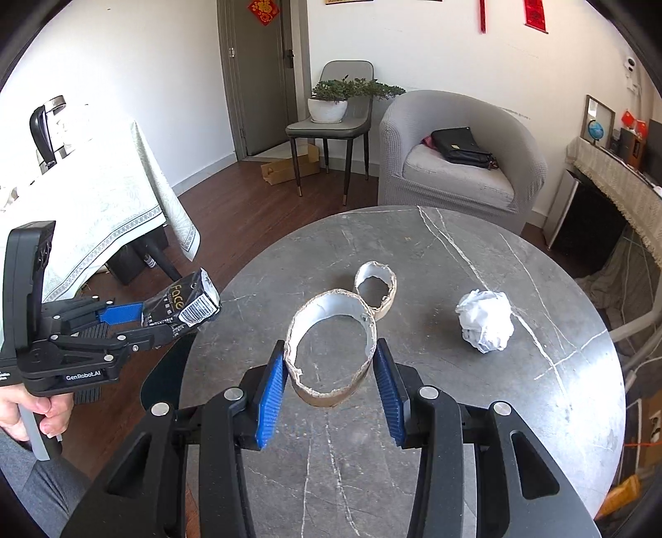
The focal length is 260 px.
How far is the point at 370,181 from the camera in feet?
5.21

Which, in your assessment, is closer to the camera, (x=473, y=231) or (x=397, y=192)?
(x=473, y=231)

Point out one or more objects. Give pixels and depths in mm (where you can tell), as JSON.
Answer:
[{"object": "smaller cardboard ring", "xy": [377, 288]}, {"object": "crumpled white paper ball", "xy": [486, 321], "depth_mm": 167}, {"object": "big cardboard ring", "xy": [331, 342]}]

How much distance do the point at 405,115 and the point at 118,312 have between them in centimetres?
110.6

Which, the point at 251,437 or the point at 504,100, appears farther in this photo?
the point at 504,100

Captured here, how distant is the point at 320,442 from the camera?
14.8cm

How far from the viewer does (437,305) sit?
226mm

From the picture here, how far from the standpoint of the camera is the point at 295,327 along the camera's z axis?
118 mm

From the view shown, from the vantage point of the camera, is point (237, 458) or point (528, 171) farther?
point (528, 171)

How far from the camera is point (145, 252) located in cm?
101.0

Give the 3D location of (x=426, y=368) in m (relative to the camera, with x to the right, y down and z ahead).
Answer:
(0.076, 0.071, 0.183)

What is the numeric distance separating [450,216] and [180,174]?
80.81 inches

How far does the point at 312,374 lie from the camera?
18.5 cm

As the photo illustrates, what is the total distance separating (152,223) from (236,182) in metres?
1.39

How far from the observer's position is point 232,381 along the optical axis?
0.18 meters

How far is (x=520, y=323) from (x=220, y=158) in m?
2.38

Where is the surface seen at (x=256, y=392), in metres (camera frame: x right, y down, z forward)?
(-0.025, 0.039, 0.078)

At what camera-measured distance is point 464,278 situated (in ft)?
0.82
